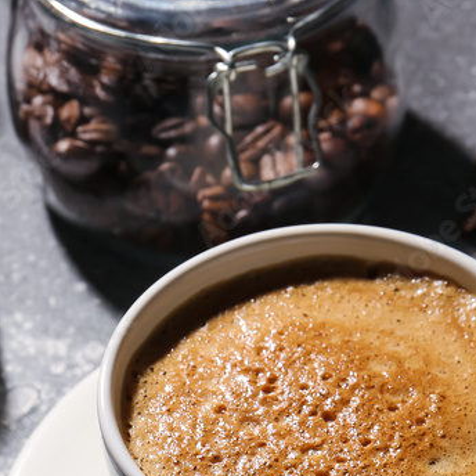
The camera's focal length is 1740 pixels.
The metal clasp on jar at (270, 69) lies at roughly 47 centimeters from the camera.
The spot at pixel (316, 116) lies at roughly 50 centimeters from the camera.
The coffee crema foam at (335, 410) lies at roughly 38 centimeters from the camera.
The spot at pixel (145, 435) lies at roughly 38 centimeters from the camera.
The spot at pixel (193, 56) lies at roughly 47 centimeters from the camera.
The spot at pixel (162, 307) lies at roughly 39 centimeters from the camera.
